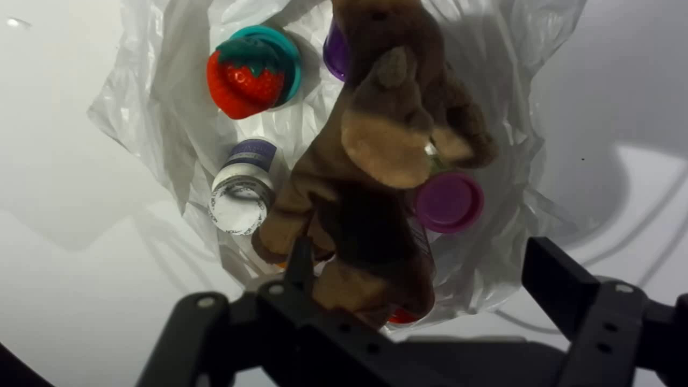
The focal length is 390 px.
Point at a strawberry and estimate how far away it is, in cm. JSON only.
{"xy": [242, 89], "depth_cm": 21.7}
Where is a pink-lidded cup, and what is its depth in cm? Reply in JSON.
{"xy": [448, 203], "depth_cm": 29.7}
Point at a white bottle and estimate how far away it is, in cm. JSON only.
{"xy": [237, 206], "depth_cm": 26.1}
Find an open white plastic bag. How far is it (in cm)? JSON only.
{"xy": [500, 258], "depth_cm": 29.3}
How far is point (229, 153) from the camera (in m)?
0.315
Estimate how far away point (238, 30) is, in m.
0.248
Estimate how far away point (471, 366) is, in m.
0.087
